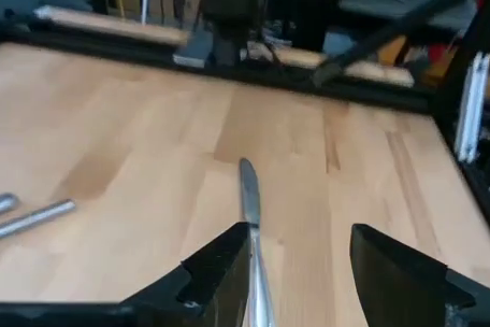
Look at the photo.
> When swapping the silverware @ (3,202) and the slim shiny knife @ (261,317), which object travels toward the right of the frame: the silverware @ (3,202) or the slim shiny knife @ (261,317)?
the silverware
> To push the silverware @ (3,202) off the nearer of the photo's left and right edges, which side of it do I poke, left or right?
right
